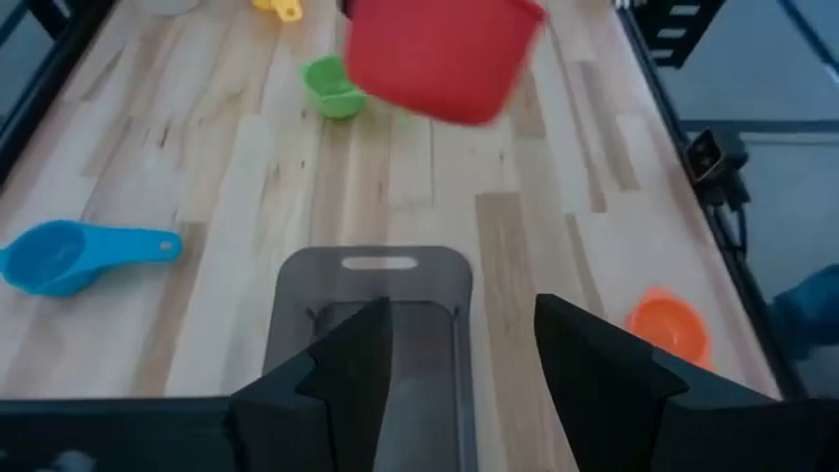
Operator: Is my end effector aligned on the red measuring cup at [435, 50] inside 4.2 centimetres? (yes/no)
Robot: no
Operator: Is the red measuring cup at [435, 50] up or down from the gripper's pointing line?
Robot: up
